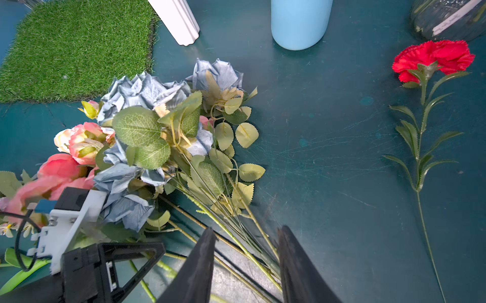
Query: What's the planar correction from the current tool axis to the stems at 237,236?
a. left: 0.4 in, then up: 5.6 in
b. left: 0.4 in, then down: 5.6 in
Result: b
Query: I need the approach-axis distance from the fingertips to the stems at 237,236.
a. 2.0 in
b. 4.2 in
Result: b
